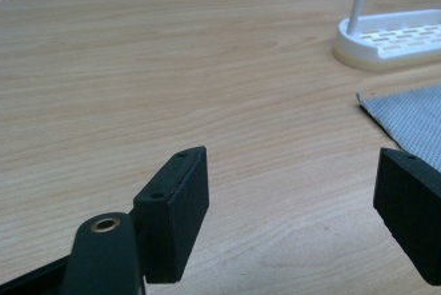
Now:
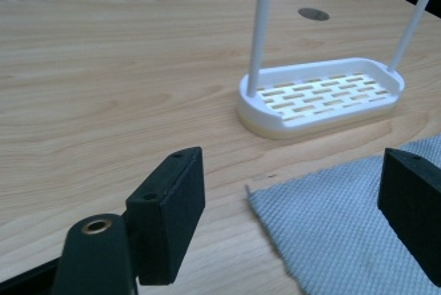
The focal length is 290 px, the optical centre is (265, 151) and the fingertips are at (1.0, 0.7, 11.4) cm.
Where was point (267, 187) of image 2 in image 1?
[371, 98]
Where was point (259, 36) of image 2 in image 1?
out of view
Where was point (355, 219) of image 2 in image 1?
out of view
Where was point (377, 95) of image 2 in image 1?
out of view
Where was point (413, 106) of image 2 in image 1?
out of view
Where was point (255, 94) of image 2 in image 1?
[353, 33]
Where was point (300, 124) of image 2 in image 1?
[392, 56]
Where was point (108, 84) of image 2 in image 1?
[227, 35]
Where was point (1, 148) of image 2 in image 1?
[169, 73]
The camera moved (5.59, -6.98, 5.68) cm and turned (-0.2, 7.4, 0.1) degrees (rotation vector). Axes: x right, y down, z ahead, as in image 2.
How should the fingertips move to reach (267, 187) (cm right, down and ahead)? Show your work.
In image 1: (371, 98)
Lens distortion: small
Without the rotation = (371, 98) rotated by (0.2, -7.4, -0.1) degrees = (330, 99)
Shift in y = 99 - 187 = -88 px
Pixels from centre = 99 - 151 = -52 px
Depth = (focal length * move down - pixels from centre * move ahead) / shift = (290 * (-6.98) - (-52) * 5.68) / (-88) = (-2024.2 - (-295.36)) / (-88) = -1728.84 / (-88) = 19.6 cm
Right of the camera = (x - centre x) * depth / focal length = (267 - 265) * 19.6 / 290 = 0.1 cm
Down from the camera = (y - centre y) * depth / focal length = (187 - 151) * 19.6 / 290 = 2.4 cm
From the fingertips = (right, down, depth) - fingertips = (0.1, 2.4, 19.6) - (1.0, 0.7, 11.4) = (-0.9, 1.7, 8.2) cm
Between the fingers? no
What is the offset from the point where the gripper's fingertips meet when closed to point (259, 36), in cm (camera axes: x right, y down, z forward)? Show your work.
In image 1: out of view, so can't triangulate
Depth: about 19.1 cm
Right of the camera = (x - centre x) * depth / focal length = (259 - 265) * 19.1 / 290 = -0.4 cm
Down from the camera = (y - centre y) * depth / focal length = (36 - 151) * 19.1 / 290 = -7.6 cm
From the fingertips = (right, down, depth) - fingertips = (-0.4, -7.6, 19.1) - (1.0, 0.7, 11.4) = (-1.4, -8.3, 7.7) cm
Between the fingers? no
